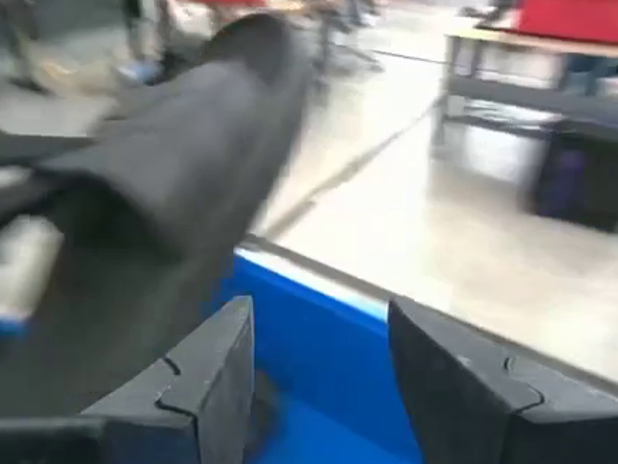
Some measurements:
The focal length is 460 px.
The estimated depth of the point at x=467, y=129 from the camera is 351 cm.
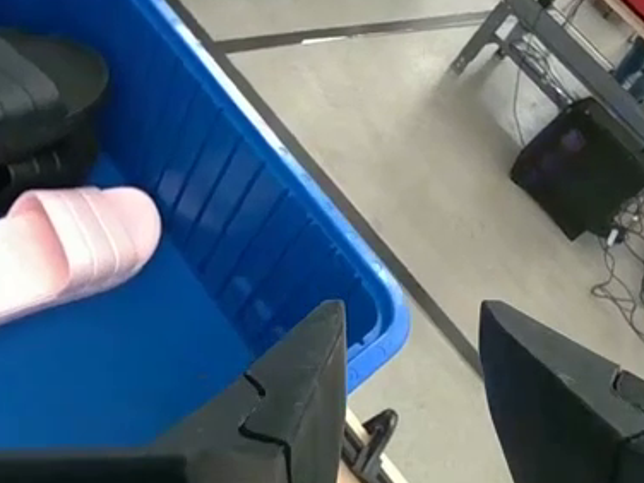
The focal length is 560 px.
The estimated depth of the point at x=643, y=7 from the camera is 227 cm.
